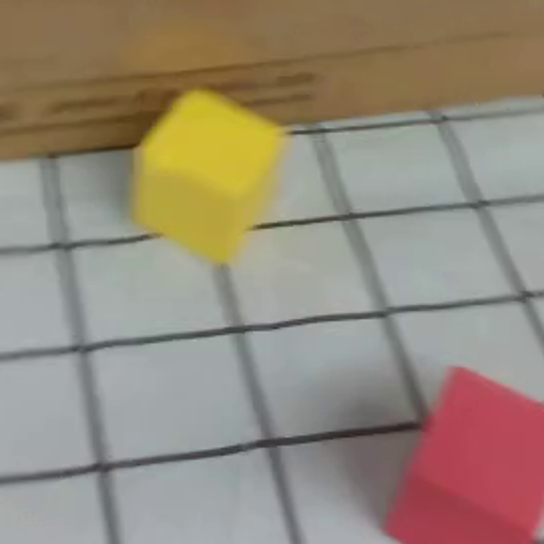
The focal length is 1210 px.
Quick one: depth of the red block located at <486, 462>? A rough figure will do. Use a full sentence.

From where the picture was taken, the red block located at <486, 462> is about 32 centimeters away.

Quick one: depth of the yellow cube located at <205, 161>? A rough figure will do. Use a full sentence.

From where the picture was taken, the yellow cube located at <205, 161> is about 38 centimeters away.

Before the grasp: does the yellow cube located at <205, 161> fit within a 9 centimeters grip aperture? Answer yes or no.

Yes.

